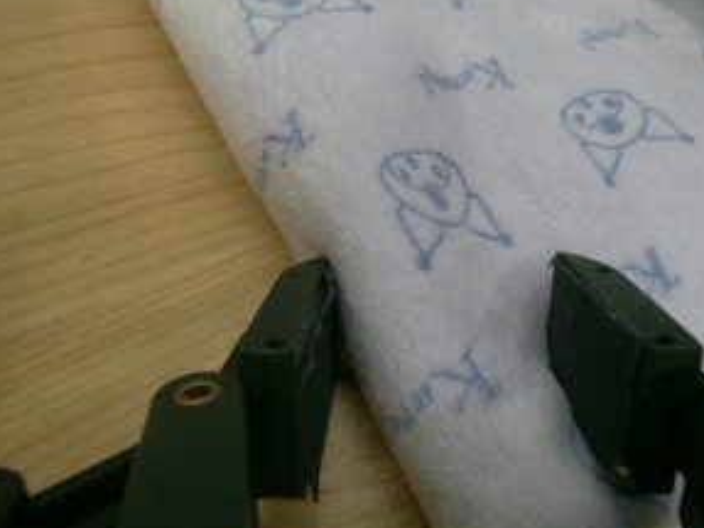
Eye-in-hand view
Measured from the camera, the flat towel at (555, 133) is 11 centimetres away.
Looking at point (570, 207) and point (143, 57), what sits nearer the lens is point (570, 207).
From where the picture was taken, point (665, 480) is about 7 centimetres away.
